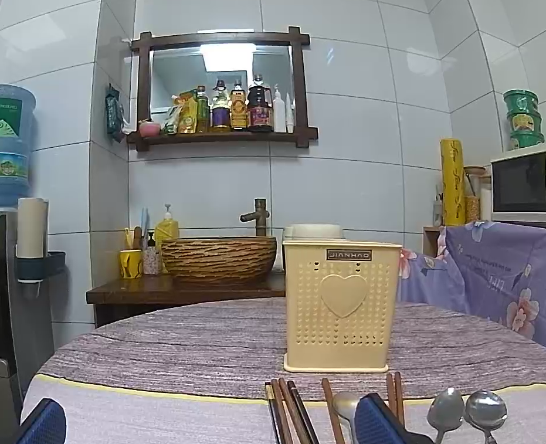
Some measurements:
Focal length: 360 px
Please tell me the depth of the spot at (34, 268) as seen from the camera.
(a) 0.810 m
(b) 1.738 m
a

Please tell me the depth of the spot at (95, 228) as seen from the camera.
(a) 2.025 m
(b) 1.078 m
b

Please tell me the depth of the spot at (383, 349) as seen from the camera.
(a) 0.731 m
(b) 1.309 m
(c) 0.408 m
c

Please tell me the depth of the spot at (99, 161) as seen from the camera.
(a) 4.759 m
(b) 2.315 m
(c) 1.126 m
c

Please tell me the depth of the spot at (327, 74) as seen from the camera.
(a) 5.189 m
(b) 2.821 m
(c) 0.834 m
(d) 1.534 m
d

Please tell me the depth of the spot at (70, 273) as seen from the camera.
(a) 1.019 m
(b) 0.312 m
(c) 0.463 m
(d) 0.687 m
a

